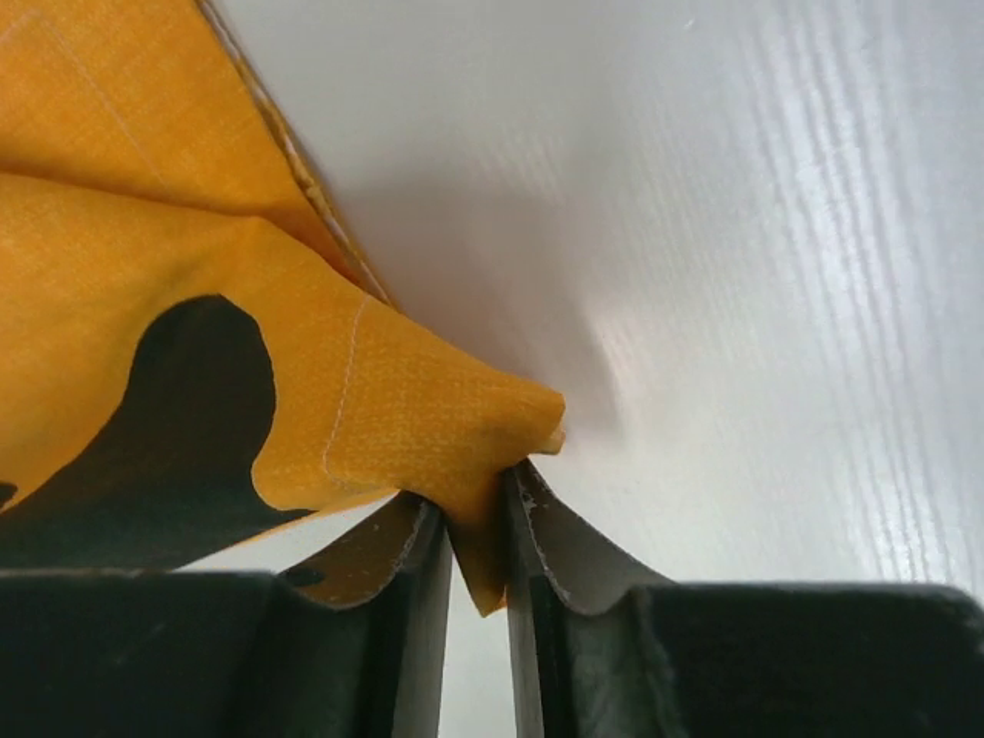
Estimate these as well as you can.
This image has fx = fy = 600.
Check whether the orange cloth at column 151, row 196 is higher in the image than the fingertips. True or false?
True.

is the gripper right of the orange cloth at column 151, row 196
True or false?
True.

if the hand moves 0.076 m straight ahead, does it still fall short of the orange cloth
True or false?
False.

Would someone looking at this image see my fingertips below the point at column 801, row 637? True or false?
False.

